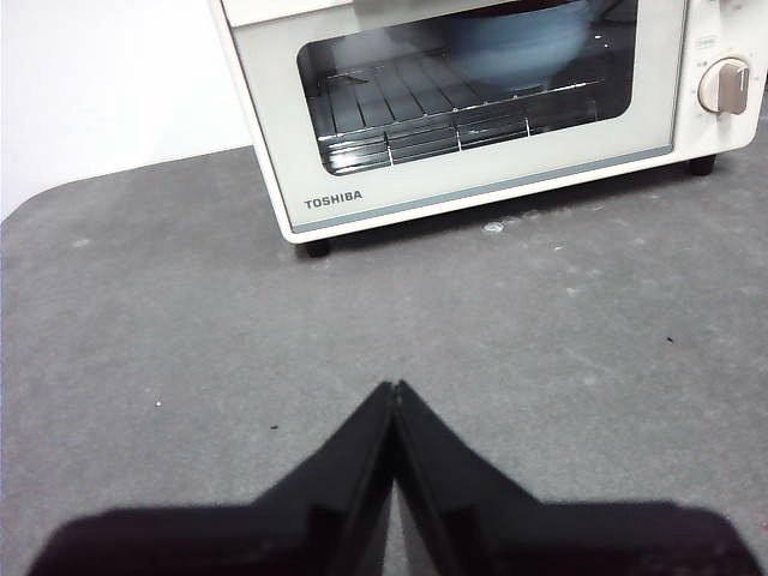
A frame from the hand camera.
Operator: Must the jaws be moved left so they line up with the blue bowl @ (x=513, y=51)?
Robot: nope
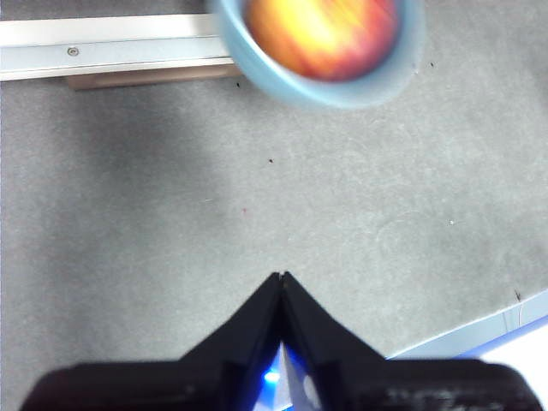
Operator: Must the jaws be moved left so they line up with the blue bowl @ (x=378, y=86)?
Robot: nope
